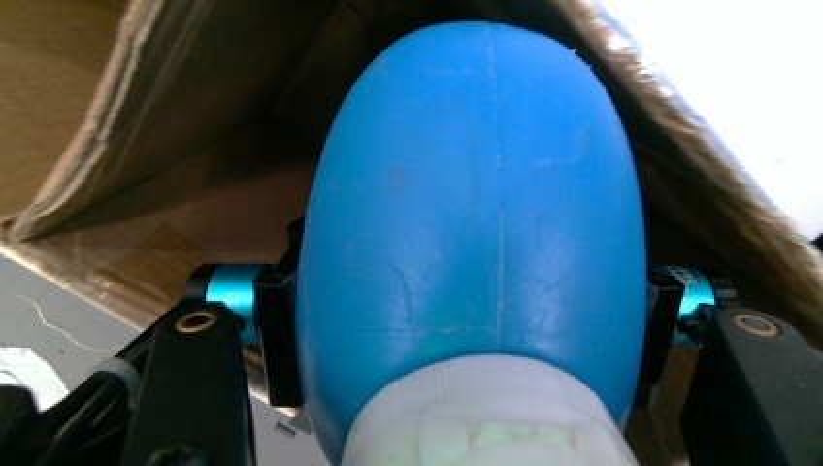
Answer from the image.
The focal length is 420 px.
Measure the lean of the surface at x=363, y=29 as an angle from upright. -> Approx. 87°.
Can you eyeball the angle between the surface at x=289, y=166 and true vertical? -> Approx. 1°.
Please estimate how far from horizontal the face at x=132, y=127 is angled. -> Approx. 86°.
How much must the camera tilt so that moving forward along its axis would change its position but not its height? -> Approx. 66°.
